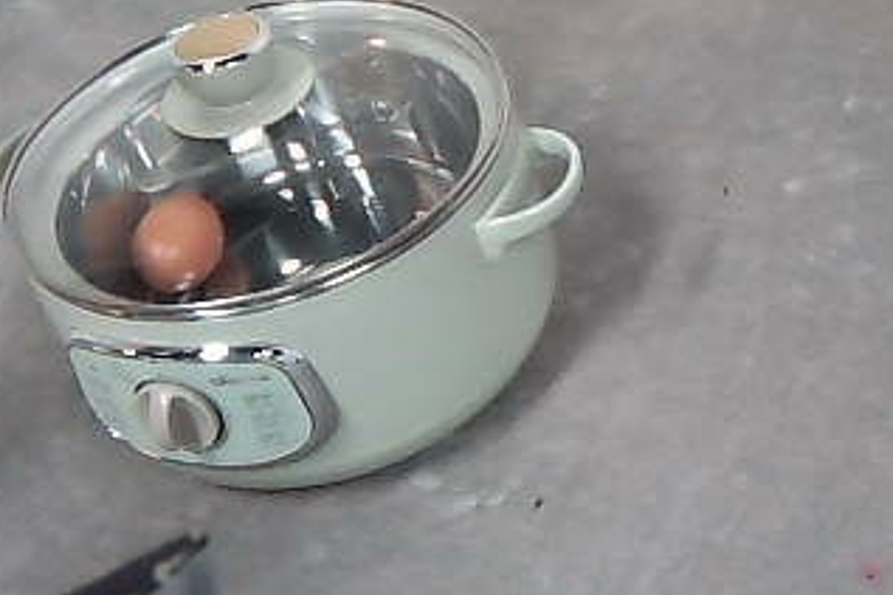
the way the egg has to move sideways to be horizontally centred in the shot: right.
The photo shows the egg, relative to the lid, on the left.
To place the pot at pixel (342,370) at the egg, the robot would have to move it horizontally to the left in the image.
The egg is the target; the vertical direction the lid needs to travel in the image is down.
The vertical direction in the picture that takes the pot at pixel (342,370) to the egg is up.
